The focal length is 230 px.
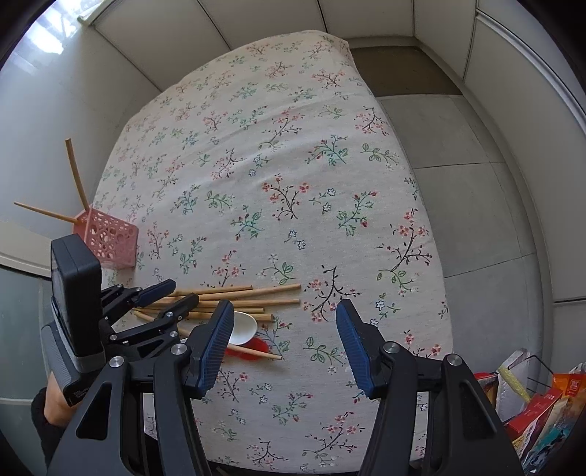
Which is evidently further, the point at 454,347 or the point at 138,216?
the point at 454,347

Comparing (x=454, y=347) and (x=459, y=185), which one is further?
(x=459, y=185)

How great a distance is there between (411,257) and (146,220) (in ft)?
1.219

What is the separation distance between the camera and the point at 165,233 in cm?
29.3

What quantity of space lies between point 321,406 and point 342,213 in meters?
0.203

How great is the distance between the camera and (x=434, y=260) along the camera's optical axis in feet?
0.615

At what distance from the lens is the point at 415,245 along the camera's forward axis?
7.59 inches

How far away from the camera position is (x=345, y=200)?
226 millimetres

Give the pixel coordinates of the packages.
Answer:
(546, 406)

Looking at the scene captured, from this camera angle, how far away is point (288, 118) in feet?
0.912

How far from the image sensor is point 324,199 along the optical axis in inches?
9.17

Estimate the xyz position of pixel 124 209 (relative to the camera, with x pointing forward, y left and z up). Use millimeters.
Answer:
(351, 317, 74)

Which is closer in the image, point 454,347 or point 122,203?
point 122,203

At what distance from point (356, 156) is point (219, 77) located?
353 millimetres

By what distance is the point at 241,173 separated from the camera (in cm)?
27.1

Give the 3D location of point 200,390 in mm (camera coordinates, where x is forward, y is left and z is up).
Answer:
(62, 30, -50)

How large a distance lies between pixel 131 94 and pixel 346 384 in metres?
1.130

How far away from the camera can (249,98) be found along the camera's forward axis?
1.028ft
